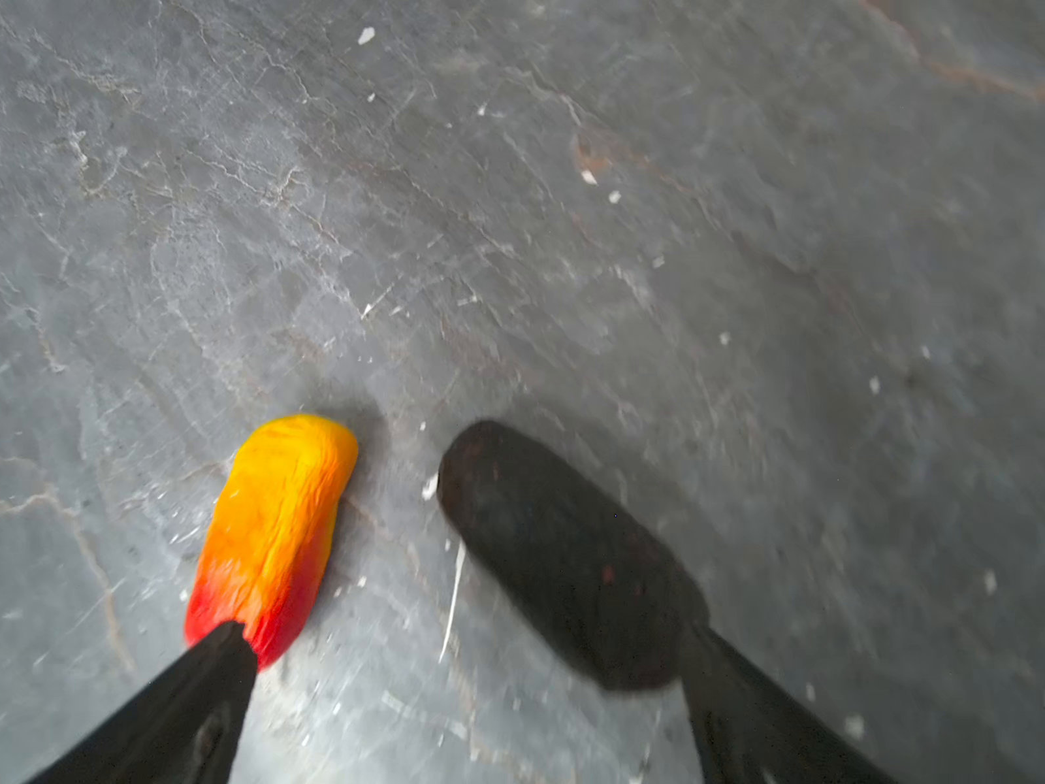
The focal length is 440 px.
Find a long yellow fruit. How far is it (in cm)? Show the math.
Position in the image: (268, 540)
Opposite edges: (213, 519), (329, 554)
Apparent size = √((329 − 213)² + (554 − 519)²) = 121 px
Physical size ≈ 3.9 cm
Depth = focal length × physical size / apparent size = 440 × 3.9 / 121 = 14.2 cm
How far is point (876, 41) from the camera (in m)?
0.196
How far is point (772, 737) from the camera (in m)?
0.066
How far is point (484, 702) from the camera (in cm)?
15.6
